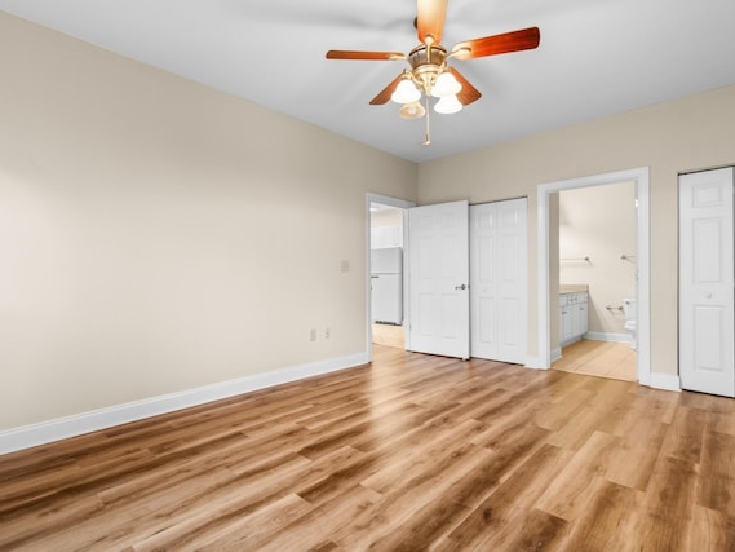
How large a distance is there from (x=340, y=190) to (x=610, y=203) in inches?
185

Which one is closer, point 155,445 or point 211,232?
point 155,445

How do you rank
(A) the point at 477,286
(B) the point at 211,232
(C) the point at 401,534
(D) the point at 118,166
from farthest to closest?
(A) the point at 477,286, (B) the point at 211,232, (D) the point at 118,166, (C) the point at 401,534

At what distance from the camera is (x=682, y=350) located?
3510mm

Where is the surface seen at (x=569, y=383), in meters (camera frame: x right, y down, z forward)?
(2.01, 1.07, 3.72)

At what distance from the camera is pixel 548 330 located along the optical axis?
4.30 m

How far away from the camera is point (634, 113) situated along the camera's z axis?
147 inches

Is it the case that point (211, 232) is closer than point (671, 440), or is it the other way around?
point (671, 440)

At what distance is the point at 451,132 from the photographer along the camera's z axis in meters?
4.23

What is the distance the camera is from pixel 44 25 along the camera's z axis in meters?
2.37

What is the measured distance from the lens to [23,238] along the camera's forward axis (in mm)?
2289

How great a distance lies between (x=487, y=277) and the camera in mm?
4749

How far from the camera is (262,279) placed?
3570 millimetres

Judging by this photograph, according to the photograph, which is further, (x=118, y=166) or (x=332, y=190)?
(x=332, y=190)

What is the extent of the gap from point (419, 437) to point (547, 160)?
3.44 meters

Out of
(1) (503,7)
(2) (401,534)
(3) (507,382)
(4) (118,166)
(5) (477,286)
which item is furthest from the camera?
(5) (477,286)

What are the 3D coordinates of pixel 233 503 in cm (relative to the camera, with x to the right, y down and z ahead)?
(-64, 108, 174)

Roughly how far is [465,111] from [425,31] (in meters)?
1.79

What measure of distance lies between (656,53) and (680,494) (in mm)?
2942

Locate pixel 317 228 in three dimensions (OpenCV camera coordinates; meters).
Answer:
(-0.56, -0.53, 4.07)

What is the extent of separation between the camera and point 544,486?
1.90 meters

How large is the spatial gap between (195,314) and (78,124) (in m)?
1.59

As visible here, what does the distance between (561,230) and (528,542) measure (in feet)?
20.4
